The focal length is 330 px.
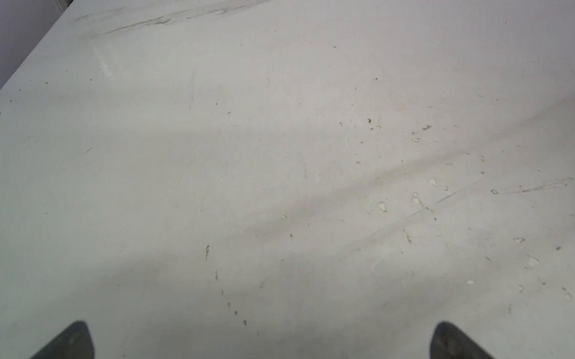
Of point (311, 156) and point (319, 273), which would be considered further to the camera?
point (311, 156)

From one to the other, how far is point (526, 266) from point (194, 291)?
0.516 feet

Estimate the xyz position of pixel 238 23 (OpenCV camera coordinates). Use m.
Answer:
(-0.047, -0.137, 0.302)

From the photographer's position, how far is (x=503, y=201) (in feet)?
0.622

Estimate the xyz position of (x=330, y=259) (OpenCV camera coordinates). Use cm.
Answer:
(2.0, 3.7, 17.3)

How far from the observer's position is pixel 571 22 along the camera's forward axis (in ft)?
0.920

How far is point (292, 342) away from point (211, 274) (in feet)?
0.160

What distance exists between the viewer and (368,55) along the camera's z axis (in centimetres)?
26.6

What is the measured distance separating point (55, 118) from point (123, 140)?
6.5 centimetres

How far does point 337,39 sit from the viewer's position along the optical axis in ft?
0.918

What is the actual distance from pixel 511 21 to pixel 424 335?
0.851 feet

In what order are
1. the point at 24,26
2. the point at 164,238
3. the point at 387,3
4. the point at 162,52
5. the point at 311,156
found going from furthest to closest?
the point at 24,26, the point at 387,3, the point at 162,52, the point at 311,156, the point at 164,238

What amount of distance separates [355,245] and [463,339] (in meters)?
0.088

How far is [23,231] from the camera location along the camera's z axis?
7.35 inches

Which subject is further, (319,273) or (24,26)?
(24,26)

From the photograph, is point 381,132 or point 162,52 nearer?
point 381,132

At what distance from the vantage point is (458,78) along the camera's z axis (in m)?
0.247

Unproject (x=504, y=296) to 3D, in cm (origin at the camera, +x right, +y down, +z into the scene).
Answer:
(9.6, 4.8, 16.2)

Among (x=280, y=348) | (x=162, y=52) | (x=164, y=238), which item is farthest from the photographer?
(x=162, y=52)

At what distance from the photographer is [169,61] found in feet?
0.896

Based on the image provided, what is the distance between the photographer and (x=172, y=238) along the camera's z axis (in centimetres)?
18.2

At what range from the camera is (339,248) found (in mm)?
177

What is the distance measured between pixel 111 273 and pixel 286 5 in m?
0.264
